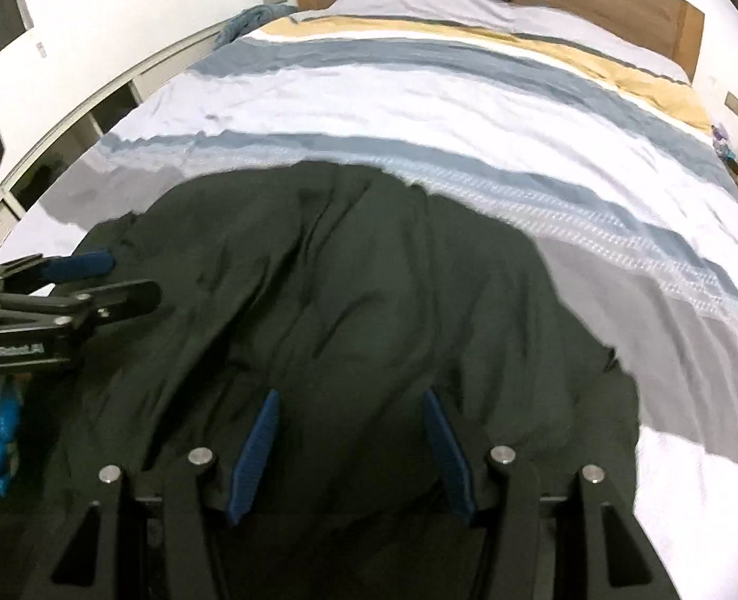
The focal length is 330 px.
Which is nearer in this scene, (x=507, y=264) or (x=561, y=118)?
(x=507, y=264)

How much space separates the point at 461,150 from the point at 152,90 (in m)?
1.61

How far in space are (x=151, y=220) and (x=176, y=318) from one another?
10.7 centimetres

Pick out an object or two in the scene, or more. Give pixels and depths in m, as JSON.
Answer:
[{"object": "striped duvet", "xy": [462, 110], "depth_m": 0.427}]

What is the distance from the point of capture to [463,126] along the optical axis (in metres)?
0.40

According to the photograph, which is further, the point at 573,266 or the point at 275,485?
the point at 573,266

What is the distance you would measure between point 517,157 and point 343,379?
0.37m

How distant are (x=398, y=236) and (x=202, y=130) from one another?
518 millimetres

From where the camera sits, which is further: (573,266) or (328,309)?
(573,266)

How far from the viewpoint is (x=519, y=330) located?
15.0 cm

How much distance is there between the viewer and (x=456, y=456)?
0.08 m

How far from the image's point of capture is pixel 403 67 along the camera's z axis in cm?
54.2

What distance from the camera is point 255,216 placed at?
0.19 metres

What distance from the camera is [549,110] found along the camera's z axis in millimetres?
430

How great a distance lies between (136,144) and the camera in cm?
50.2

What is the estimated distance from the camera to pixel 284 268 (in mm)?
178

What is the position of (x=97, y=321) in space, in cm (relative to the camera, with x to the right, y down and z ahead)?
(-13.3, 1.0, 11.8)

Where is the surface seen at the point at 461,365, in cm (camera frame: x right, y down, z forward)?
(4.3, 3.0, 14.3)
